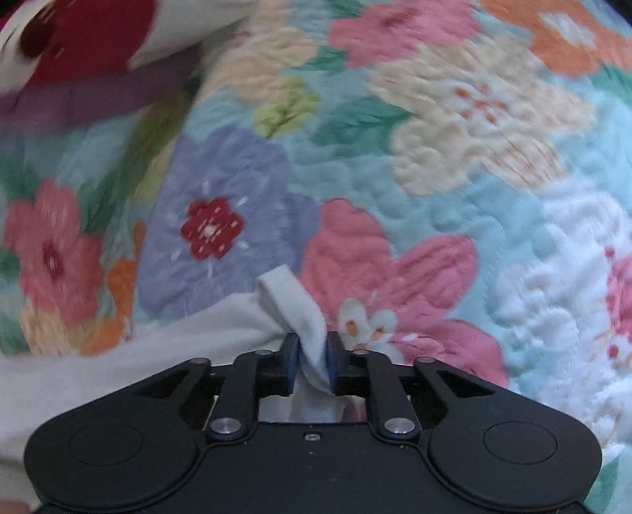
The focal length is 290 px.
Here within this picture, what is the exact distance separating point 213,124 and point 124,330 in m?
0.240

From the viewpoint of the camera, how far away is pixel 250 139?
9.75 inches

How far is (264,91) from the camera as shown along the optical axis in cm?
24.5

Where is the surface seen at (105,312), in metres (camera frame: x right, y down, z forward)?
(-0.251, 0.046, 0.292)

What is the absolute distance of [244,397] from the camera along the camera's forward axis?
0.068 meters

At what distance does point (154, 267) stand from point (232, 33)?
0.232m

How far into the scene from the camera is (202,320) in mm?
151

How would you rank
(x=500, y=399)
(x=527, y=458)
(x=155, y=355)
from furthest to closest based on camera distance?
1. (x=155, y=355)
2. (x=500, y=399)
3. (x=527, y=458)

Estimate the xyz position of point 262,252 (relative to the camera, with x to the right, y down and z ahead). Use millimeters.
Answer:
(-41, -18, 238)

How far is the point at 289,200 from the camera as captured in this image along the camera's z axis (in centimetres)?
23.7

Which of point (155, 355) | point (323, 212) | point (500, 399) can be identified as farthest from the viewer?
point (323, 212)

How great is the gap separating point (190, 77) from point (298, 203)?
0.186 metres

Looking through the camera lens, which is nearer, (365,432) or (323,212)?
(365,432)

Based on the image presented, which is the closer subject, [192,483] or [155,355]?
[192,483]

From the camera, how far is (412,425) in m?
0.056

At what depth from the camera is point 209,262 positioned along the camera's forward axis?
243 millimetres

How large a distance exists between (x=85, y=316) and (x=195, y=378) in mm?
319

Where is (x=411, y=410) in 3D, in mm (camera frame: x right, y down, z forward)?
(23, 32, 62)

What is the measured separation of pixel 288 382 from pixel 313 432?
0.034 metres

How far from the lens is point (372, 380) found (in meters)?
0.077

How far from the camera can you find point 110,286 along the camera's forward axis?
0.951 ft

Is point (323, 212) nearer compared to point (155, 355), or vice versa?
point (155, 355)

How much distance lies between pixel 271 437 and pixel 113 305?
334 millimetres
